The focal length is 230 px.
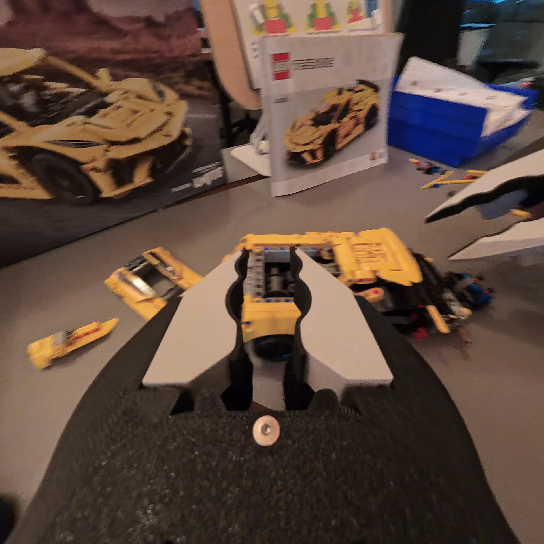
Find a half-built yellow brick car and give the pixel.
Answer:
(332, 262)

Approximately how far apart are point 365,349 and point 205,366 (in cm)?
5.0

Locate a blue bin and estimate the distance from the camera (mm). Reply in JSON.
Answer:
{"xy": [453, 123], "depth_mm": 420}

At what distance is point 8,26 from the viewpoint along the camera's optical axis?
19.8 cm

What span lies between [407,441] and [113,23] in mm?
394

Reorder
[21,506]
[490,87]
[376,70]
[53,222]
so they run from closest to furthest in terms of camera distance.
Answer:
[21,506]
[53,222]
[376,70]
[490,87]

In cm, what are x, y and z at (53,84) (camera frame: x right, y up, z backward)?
(-21.9, 18.9, -22.9)

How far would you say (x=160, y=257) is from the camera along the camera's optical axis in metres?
0.268

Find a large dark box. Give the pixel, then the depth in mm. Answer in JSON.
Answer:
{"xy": [97, 123], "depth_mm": 265}

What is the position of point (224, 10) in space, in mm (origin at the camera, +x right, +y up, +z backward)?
(-58, 321, -280)

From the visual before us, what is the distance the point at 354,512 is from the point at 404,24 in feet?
5.135

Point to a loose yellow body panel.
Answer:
(150, 279)

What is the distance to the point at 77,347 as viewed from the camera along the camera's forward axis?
20.7cm

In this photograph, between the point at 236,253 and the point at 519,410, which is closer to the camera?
the point at 236,253

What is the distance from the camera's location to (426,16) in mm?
1019

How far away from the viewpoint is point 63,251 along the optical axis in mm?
303

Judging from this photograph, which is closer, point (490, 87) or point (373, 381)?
point (373, 381)

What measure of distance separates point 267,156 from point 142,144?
264 millimetres

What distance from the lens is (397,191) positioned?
39.9cm

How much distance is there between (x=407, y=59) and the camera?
3.480 feet

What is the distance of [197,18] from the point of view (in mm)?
273
